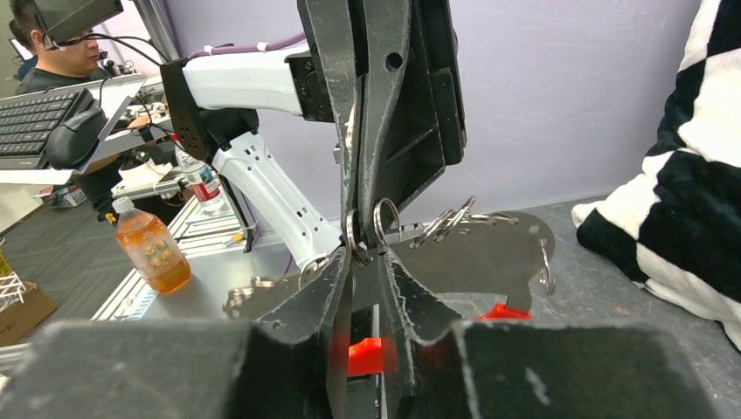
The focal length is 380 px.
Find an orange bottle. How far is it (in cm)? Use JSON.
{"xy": [148, 243], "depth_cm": 69.9}
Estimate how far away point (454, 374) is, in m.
0.040
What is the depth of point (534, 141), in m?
0.753
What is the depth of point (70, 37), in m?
0.629
